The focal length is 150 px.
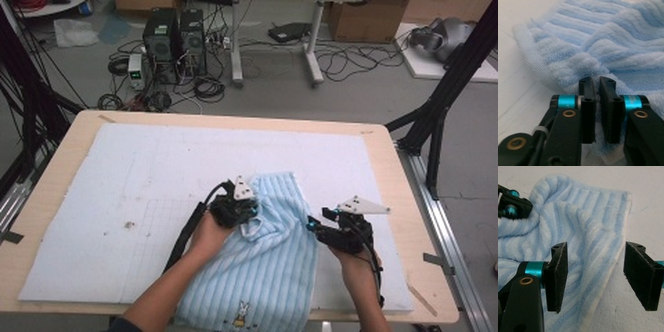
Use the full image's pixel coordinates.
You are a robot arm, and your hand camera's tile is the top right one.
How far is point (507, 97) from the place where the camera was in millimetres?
129

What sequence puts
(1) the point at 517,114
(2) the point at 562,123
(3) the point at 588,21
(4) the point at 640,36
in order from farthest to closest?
(3) the point at 588,21, (4) the point at 640,36, (1) the point at 517,114, (2) the point at 562,123

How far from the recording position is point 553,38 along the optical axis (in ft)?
0.342

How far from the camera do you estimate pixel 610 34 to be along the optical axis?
129 millimetres

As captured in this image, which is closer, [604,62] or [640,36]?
[604,62]

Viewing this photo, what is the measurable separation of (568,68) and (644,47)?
0.255ft

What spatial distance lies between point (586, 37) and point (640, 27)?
0.052 meters

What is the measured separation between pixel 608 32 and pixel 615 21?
0.017 meters

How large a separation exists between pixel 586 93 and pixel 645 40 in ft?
0.308

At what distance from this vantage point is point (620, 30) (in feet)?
0.439

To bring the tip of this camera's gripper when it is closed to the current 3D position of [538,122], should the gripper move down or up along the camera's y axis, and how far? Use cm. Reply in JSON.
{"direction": "down", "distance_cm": 2.3}

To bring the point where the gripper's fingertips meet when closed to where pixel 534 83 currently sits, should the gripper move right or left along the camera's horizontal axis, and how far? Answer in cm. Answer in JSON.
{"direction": "left", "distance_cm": 5.1}

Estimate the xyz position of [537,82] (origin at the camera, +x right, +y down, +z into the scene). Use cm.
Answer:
(-3.9, 0.0, 13.4)

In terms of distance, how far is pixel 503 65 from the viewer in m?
0.147

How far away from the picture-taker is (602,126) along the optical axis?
0.089m

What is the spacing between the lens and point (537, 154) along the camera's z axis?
56 millimetres

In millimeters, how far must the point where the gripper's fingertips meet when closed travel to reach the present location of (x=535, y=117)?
49

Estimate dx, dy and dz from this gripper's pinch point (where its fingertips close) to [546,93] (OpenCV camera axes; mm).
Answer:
(-39, 1, 13)

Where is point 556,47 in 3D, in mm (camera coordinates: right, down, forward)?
(-16, -24, 101)

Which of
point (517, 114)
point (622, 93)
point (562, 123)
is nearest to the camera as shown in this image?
point (562, 123)

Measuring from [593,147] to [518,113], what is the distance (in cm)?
6.8

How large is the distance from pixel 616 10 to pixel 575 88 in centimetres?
12.3

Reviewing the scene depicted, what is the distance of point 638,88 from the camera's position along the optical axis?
0.107 meters

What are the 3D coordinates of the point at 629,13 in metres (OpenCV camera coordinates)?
(0.044, -0.064, 0.137)

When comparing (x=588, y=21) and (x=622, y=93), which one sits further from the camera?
(x=588, y=21)

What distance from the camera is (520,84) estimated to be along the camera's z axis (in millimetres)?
134

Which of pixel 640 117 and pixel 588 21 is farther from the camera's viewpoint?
pixel 588 21
